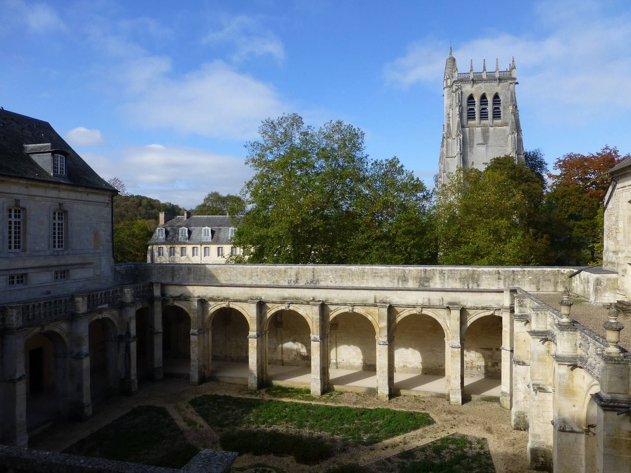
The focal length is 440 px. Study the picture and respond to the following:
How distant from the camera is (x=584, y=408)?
10490 millimetres

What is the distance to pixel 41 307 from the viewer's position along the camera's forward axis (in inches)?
612

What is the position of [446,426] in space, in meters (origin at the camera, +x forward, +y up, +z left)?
(16.37, -7.11, -4.91)

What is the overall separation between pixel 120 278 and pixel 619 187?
876 inches

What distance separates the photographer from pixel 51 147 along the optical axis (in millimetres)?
18957

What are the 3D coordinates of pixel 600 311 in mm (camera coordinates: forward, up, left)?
(14013, -2416, -9131)

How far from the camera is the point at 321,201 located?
26.7 m

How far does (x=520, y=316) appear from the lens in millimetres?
15898

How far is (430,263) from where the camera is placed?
89.0ft

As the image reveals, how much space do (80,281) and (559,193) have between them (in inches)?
1276

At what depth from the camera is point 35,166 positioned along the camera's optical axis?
18439 millimetres

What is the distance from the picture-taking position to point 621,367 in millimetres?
7950

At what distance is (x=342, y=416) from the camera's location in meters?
17.3

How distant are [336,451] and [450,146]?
49524mm

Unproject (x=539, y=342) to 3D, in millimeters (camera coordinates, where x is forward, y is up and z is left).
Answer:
(13110, -3167, -6702)

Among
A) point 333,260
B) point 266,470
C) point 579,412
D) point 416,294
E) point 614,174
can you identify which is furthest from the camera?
point 333,260

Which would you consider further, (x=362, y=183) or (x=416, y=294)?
(x=362, y=183)

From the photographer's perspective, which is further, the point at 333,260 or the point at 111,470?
the point at 333,260

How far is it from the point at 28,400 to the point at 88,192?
365 inches

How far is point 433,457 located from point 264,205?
700 inches

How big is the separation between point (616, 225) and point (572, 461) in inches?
380

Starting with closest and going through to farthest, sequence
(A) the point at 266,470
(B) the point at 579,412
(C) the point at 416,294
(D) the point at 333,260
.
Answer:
(B) the point at 579,412
(A) the point at 266,470
(C) the point at 416,294
(D) the point at 333,260

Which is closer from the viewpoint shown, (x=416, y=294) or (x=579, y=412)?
(x=579, y=412)
